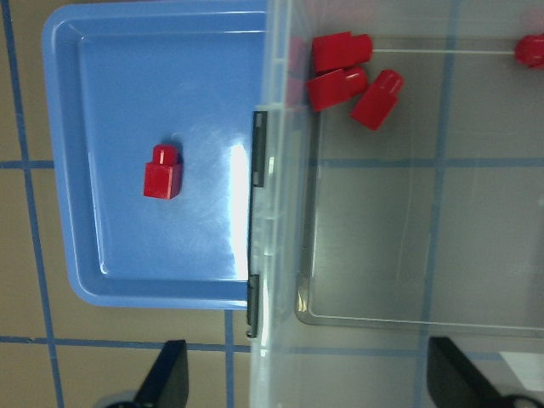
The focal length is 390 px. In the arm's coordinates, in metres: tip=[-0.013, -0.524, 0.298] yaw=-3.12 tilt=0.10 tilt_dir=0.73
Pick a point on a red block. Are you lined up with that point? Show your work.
Red block: at (163, 172)
Going straight down, the gripper lands at: (305, 210)
Offset right in the image ≈ -0.153 m
Offset up in the image ≈ 0.049 m
Image right, in the arm's axes = (cos(yaw), sin(yaw)) = (cos(-3.12), sin(-3.12)) = (-1.000, -0.022)
Image up, in the arm's axes = (-sin(yaw), cos(yaw)) = (0.022, -1.000)
Move = offset right × image right + offset up × image up = -0.153 × (-1.000, -0.022) + 0.049 × (0.022, -1.000) = (0.154, -0.046) m
New position = tip + move = (-0.013, -0.524) + (0.154, -0.046) = (0.141, -0.570) m
Distance to move = √(0.154² + (-0.046)²) = 0.161 m
Lined up (within 0.02 m)? 0.161 ≥ 0.02, so no
